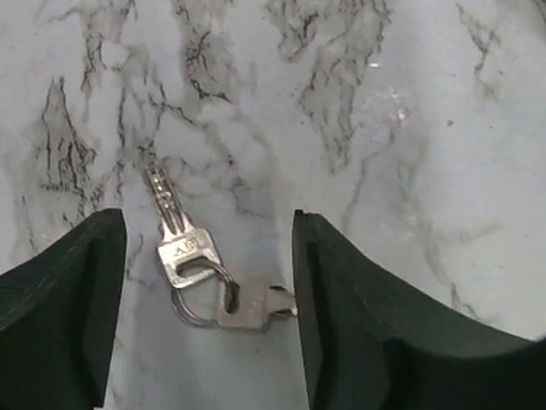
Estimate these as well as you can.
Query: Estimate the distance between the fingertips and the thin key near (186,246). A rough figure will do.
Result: That's about 0.04 metres.
